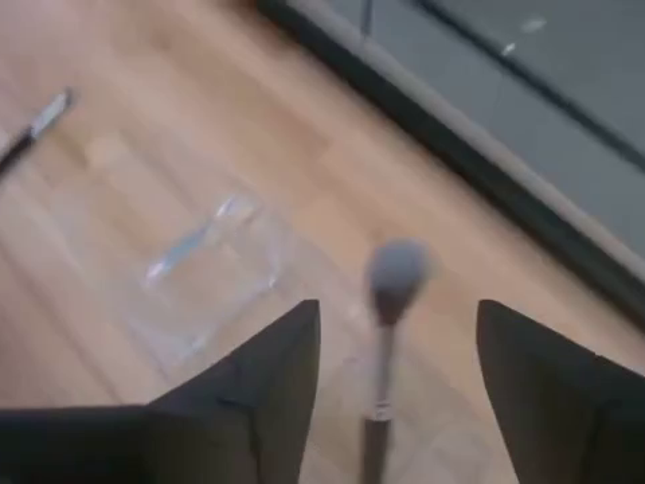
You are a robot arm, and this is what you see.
Operator: Taking 200 mm as the threshold, is the spot at pixel (192, 145) beyond it from the camera?
Robot: yes
Operator: If I'm looking through this camera, how far away is the spot at pixel (437, 238), in millimetres?
Robot: 263
Operator: please estimate depth for the spot at pixel (548, 303)
[millimetres]
Robot: 249
Operator: In this picture, how far from the camera is the spot at pixel (440, 283), in millimetres?
Robot: 253
Operator: how far away is the spot at pixel (304, 379) from the camera in this shot
[millimetres]
Robot: 86
Operator: How far into the scene is the spot at pixel (165, 268), counting from the camera, in millimetres?
Robot: 254
Operator: Find the distance between the spot at pixel (437, 238) and the spot at pixel (440, 283). [millimetres]
Robot: 28
Operator: What depth would a depth sensor at the camera report for the spot at pixel (309, 188), in millimetres?
Robot: 274
